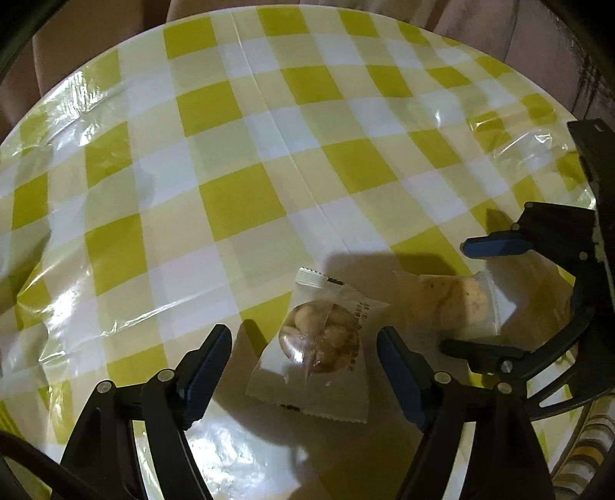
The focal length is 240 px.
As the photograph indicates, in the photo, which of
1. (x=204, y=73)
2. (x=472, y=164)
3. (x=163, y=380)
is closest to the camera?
(x=163, y=380)

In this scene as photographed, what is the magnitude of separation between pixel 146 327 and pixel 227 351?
0.242ft

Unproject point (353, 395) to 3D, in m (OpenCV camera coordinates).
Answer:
(0.024, 0.063, 0.100)

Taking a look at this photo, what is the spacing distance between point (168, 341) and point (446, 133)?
0.354 meters

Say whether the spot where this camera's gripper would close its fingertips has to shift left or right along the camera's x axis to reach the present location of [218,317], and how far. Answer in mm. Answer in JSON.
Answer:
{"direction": "left", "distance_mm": 51}

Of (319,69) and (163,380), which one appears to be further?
(319,69)

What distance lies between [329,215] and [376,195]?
4.7 centimetres

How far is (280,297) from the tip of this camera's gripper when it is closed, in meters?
0.025

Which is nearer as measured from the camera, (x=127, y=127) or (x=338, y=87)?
(x=127, y=127)

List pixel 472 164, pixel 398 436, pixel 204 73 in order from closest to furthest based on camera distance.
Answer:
pixel 398 436 < pixel 204 73 < pixel 472 164

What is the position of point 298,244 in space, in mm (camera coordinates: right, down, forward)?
(-3, -14, 163)

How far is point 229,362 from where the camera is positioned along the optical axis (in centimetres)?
12.3

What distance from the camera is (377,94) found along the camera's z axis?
21.6 cm

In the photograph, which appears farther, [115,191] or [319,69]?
[319,69]

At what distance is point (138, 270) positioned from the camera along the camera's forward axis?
145mm

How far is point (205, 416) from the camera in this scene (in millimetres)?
107

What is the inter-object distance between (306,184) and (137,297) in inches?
6.08

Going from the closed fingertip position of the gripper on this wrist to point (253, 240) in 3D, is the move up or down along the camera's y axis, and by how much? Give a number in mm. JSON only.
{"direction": "up", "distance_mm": 52}

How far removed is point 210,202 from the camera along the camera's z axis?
0.169 meters

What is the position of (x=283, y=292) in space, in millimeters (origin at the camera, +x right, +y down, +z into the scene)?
(-12, 17, 146)

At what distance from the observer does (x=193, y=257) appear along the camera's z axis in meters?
0.153

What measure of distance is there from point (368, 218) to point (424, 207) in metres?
0.058

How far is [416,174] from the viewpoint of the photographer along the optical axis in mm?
198

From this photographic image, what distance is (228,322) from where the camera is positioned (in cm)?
13.5

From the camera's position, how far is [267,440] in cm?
10.2

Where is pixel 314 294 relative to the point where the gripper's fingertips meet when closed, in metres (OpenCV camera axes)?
(0.007, -0.018, 0.005)

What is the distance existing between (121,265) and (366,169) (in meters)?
0.219
